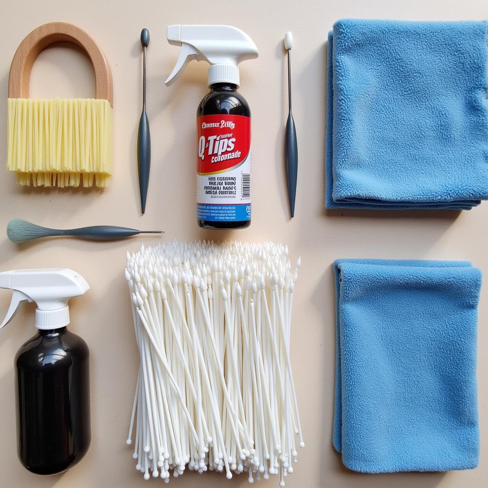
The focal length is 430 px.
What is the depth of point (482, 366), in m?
0.38
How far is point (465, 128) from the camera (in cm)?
35.4
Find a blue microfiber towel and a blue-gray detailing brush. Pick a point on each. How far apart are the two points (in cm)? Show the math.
Blue microfiber towel: at (406, 365), depth ≈ 36.2 cm
Blue-gray detailing brush: at (290, 137), depth ≈ 36.1 cm
Offset in the image plane ≈ 21.3 cm
Depth offset = 36.2 − 36.1 = 0.1 cm
Total distance = √(offset in the image plane² + depth offset²) = √(21.3² + 0.1²) = 21.3 cm
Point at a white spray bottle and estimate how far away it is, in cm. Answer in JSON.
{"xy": [219, 123], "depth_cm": 32.4}
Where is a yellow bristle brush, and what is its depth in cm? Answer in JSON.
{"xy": [59, 120], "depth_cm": 34.5}
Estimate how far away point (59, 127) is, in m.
0.34
